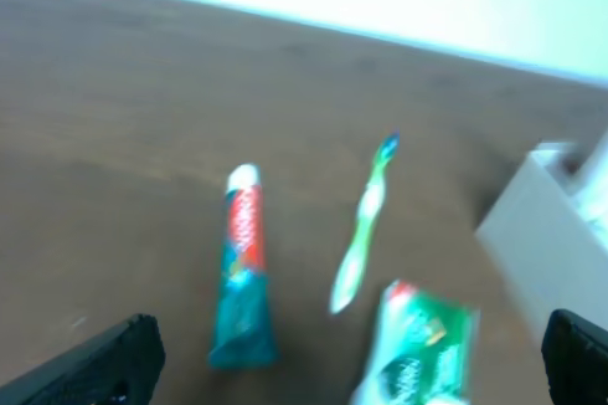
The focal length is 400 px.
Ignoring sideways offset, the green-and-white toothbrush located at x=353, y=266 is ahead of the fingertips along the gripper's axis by 0.161 m.
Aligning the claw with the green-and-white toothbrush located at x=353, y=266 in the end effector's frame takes 0.007 m to the right and 0.100 m down.
